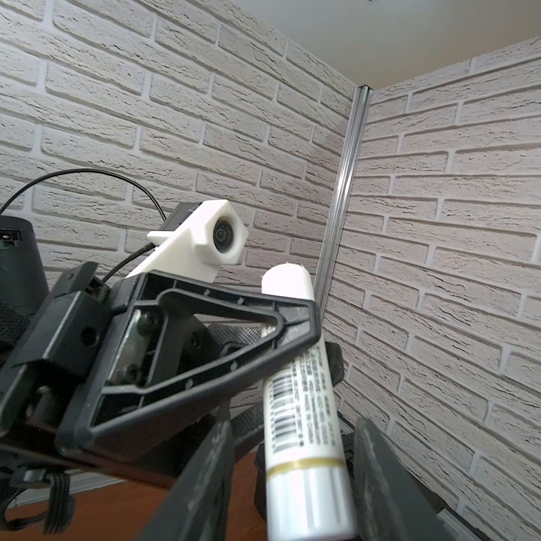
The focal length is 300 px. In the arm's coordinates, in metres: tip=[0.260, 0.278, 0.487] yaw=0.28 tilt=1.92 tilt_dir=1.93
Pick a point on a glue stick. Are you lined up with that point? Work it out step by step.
Glue stick: pixel (309, 492)
Spot straight below the gripper: (297, 438)
Error right in the picture ≈ 0.005 m
Error up in the picture ≈ -0.010 m
Picture right, in the arm's axes = (cos(yaw), sin(yaw)) = (cos(0.28), sin(0.28)) = (0.961, 0.276)
Picture up, in the arm's axes = (-sin(yaw), cos(yaw)) = (-0.276, 0.961)
Move = error right × picture right + error up × picture up = 0.005 × (0.961, 0.276) + (-0.010) × (-0.276, 0.961) = (0.008, -0.008) m
New position = tip + move = (0.260, 0.278) + (0.008, -0.008) = (0.268, 0.270) m
Length of the move = √(0.008² + (-0.008)²) = 0.011 m
Lined up (within 0.02 m)? 0.011 < 0.02, so yes
